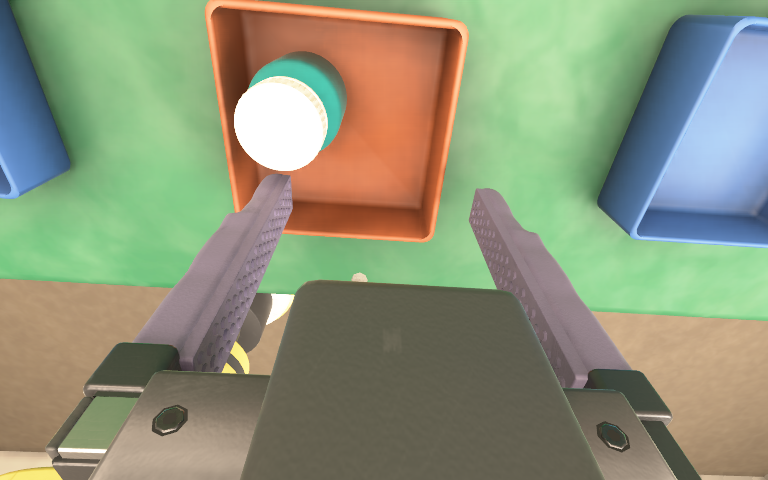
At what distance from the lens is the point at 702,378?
5.014 ft

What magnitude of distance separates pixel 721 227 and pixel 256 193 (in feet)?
0.807

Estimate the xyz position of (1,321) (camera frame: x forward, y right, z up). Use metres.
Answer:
(1.331, -1.371, -0.292)

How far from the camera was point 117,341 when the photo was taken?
1.389 metres

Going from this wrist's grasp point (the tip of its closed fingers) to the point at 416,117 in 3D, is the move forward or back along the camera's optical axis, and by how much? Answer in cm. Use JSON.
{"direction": "forward", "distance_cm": 2.4}

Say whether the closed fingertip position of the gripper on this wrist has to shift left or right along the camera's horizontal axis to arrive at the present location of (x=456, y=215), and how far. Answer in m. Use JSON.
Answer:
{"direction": "right", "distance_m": 0.045}

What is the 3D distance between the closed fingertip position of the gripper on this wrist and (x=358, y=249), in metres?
0.078

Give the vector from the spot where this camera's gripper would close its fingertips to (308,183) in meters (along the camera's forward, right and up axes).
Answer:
(0.043, -0.042, 0.013)

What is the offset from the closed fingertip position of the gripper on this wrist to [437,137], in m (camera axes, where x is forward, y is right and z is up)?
(0.014, 0.027, 0.031)

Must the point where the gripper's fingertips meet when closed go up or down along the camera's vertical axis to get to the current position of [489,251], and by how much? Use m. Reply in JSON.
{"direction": "down", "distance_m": 0.023}

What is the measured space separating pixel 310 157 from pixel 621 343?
1.636 m

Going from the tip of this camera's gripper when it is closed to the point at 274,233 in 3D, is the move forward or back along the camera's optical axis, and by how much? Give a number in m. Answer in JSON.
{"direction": "back", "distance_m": 0.032}

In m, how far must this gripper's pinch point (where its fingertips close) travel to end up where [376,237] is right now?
0.029

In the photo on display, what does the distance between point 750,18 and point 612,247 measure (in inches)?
5.28

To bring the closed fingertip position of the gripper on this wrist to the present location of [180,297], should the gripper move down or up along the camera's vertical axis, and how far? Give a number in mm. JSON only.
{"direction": "down", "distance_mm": 33}

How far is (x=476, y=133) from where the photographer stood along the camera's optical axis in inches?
7.89

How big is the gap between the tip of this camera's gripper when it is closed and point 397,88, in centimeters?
5.9

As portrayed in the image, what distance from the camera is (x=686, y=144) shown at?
20.0 centimetres

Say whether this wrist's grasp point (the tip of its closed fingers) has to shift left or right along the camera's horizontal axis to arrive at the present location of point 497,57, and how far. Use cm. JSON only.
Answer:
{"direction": "right", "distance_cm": 5.6}

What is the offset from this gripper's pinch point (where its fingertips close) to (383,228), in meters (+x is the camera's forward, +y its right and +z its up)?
(0.029, 0.000, -0.013)
